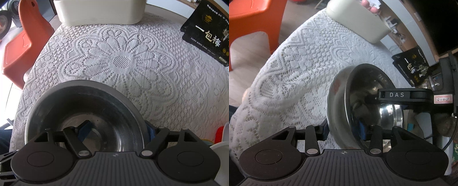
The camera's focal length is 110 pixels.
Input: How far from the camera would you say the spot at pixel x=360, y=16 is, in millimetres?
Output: approx. 266 mm
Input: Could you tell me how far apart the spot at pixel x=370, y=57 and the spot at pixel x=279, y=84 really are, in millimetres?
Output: approx. 288 mm
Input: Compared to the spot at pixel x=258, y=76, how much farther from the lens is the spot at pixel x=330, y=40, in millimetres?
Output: approx. 119 mm
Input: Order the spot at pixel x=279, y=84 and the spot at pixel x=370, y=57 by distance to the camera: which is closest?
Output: the spot at pixel x=279, y=84
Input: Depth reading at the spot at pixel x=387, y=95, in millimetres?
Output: approx. 143 mm
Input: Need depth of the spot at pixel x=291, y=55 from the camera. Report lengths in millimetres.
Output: approx. 165 mm
